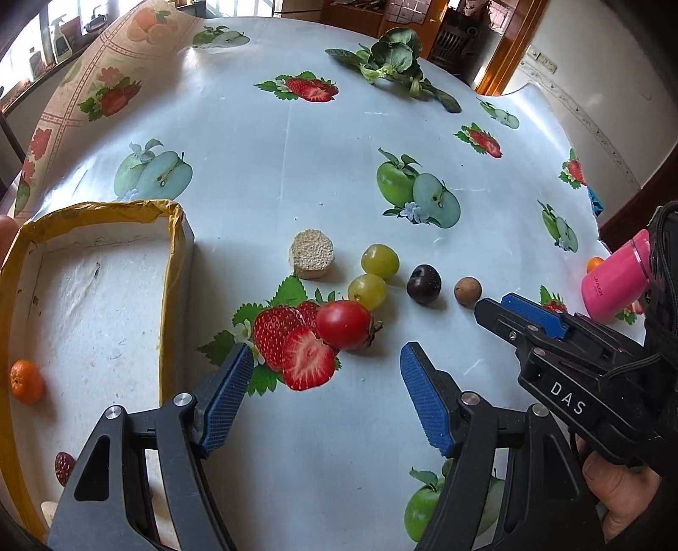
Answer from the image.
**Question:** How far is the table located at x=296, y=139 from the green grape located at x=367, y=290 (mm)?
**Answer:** 155

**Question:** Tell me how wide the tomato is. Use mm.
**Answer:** 32

